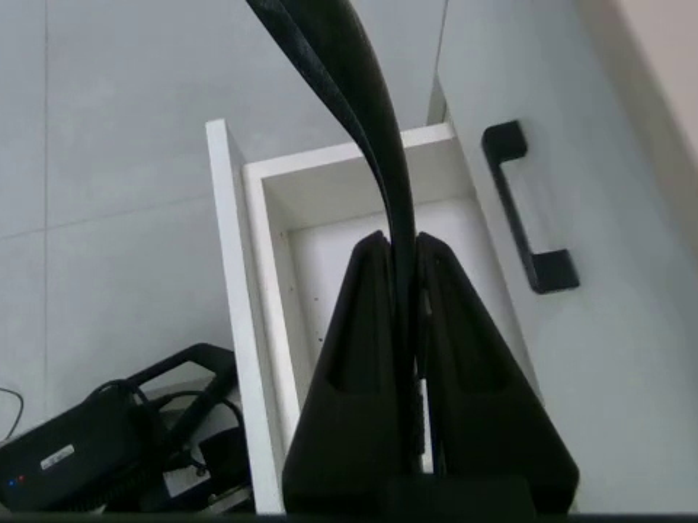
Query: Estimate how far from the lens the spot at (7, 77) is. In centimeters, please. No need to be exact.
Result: 121 cm
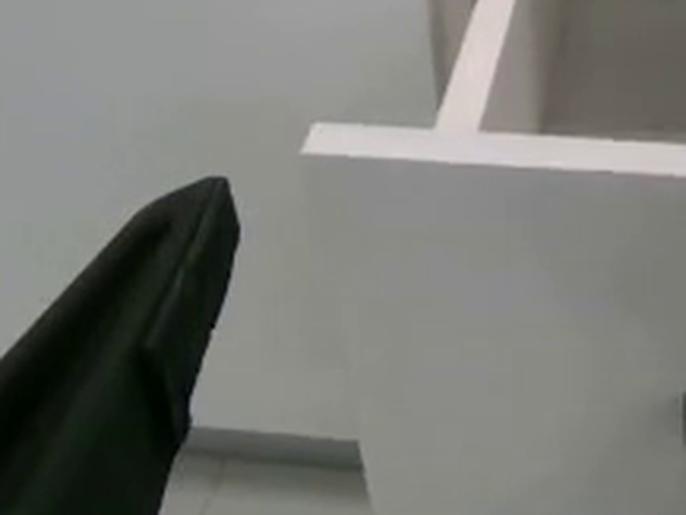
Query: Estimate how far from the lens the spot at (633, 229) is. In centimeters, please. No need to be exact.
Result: 33 cm
